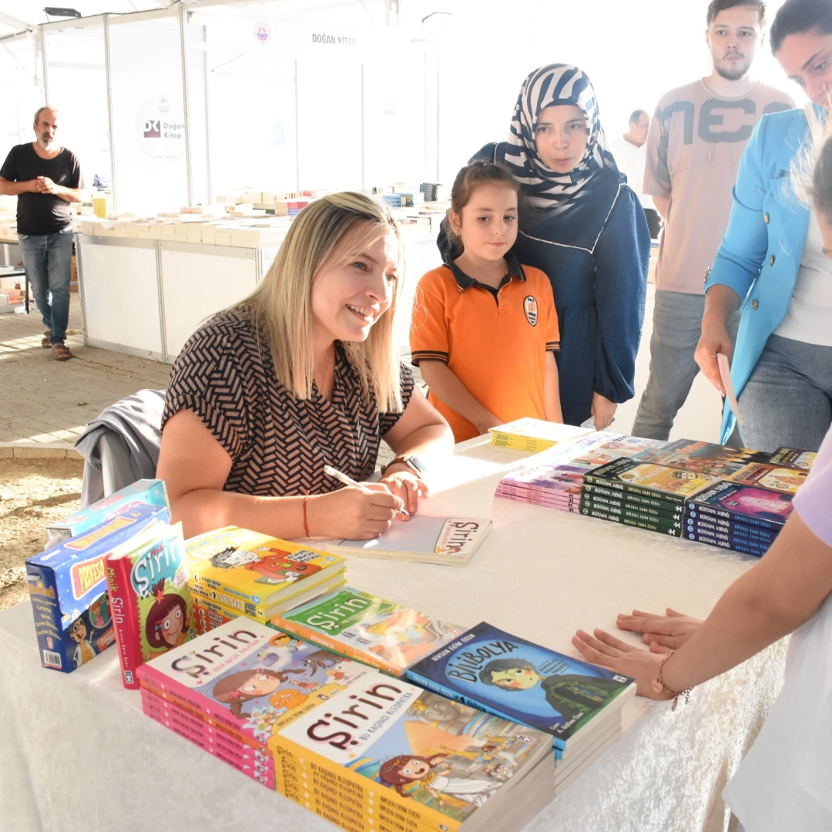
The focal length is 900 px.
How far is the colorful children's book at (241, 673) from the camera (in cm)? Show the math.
Edges: (139, 679), (370, 667)
Physical size ≈ 25.3 cm
Size in pixels = √((370 − 139)² + (679 − 667)²) = 231 px
Distance = focal length × physical size ÷ size in pixels = 900 × 25.3 ÷ 231 = 98.6 cm
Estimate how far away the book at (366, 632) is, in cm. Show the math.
Edges: (270, 620), (461, 632)
Physical size ≈ 23.1 cm
Size in pixels = √((461 − 270)² + (632 − 620)²) = 191 px
Distance = focal length × physical size ÷ size in pixels = 900 × 23.1 ÷ 191 = 108.8 cm
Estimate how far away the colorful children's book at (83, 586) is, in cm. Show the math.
Edges: (135, 501), (62, 671)
Physical size ≈ 22.6 cm
Size in pixels = √((135 − 62)² + (671 − 501)²) = 185 px
Distance = focal length × physical size ÷ size in pixels = 900 × 22.6 ÷ 185 = 109.9 cm
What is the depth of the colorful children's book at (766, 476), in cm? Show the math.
Edges: (724, 479), (808, 472)
Physical size ≈ 15.3 cm
Size in pixels = √((808 − 724)² + (479 − 472)²) = 84 px
Distance = focal length × physical size ÷ size in pixels = 900 × 15.3 ÷ 84 = 163.9 cm
